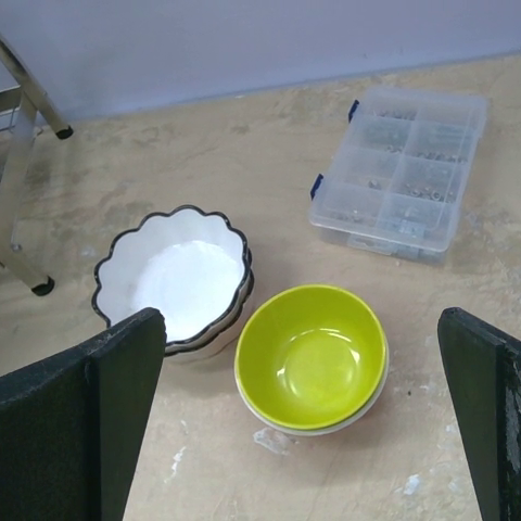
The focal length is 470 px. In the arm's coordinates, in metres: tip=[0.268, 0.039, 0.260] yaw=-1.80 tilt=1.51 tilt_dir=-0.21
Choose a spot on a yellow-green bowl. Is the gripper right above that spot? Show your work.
Yellow-green bowl: at (312, 346)
Where the gripper would land: (361, 478)
Error right in the picture ≈ -0.033 m
Error up in the picture ≈ 0.099 m
Picture right, in the arm's axes = (cos(yaw), sin(yaw)) = (cos(-1.80), sin(-1.80)) = (-0.227, -0.974)
Picture up, in the arm's axes = (-sin(yaw), cos(yaw)) = (0.974, -0.227)
Move = error right × picture right + error up × picture up = -0.033 × (-0.227, -0.974) + 0.099 × (0.974, -0.227) = (0.104, 0.010) m
Goal = tip + move = (0.268, 0.039) + (0.104, 0.010) = (0.372, 0.049) m
Length of the move = √(0.104² + 0.010²) = 0.104 m
Lined up (within 0.02 m)? 0.104 ≥ 0.02, so no
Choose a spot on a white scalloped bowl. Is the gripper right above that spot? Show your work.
White scalloped bowl: at (174, 268)
Where the gripper would land: (361, 478)
Error right in the picture ≈ -0.165 m
Error up in the picture ≈ 0.185 m
Picture right, in the arm's axes = (cos(yaw), sin(yaw)) = (cos(-1.80), sin(-1.80)) = (-0.227, -0.974)
Picture up, in the arm's axes = (-sin(yaw), cos(yaw)) = (0.974, -0.227)
Move = error right × picture right + error up × picture up = -0.165 × (-0.227, -0.974) + 0.185 × (0.974, -0.227) = (0.218, 0.119) m
Goal = tip + move = (0.268, 0.039) + (0.218, 0.119) = (0.486, 0.158) m
Length of the move = √(0.218² + 0.119²) = 0.248 m
Lined up (within 0.02 m)? 0.248 ≥ 0.02, so no
